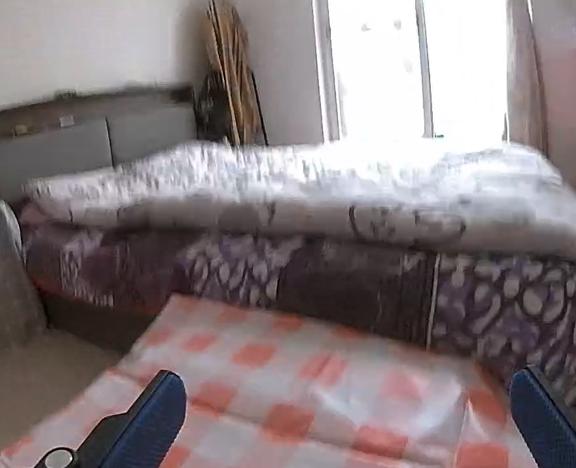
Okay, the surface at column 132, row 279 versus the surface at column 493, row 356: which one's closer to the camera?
the surface at column 493, row 356

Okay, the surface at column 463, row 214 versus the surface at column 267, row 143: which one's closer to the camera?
the surface at column 463, row 214

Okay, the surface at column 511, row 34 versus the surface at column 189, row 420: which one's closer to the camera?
the surface at column 189, row 420

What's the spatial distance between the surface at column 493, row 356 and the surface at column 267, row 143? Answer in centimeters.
272 cm

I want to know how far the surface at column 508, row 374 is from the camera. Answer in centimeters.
49 cm

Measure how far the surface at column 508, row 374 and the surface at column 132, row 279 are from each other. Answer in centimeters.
82 cm

